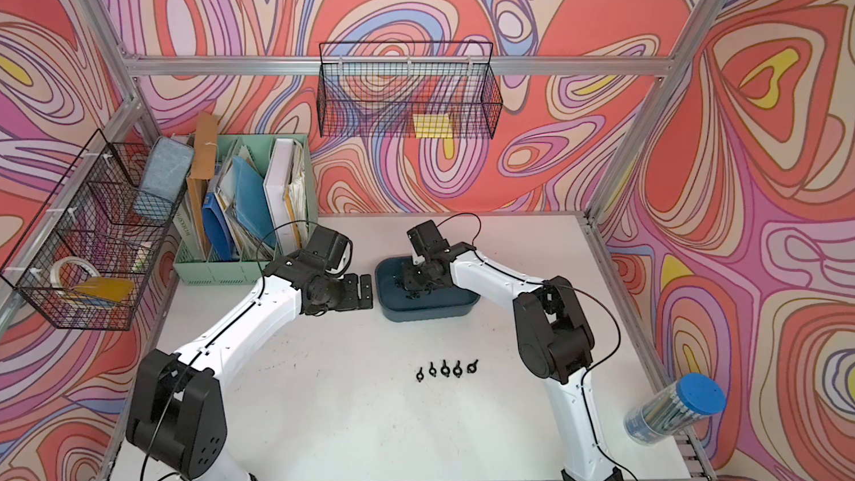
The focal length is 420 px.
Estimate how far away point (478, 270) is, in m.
0.712
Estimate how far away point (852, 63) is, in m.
0.583
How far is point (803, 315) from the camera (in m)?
0.657
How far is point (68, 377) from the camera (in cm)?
77.4
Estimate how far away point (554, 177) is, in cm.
117.8
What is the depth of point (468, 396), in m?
0.902
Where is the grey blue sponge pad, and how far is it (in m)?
(171, 160), 0.822 m
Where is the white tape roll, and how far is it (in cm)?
(94, 272), 74.7 cm
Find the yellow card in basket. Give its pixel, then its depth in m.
(113, 290), 0.688 m
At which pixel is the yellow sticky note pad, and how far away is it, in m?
(428, 130), 0.845 m
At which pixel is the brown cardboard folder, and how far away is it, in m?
(204, 153), 0.899 m
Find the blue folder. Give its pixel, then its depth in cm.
(253, 212), 97.0 cm
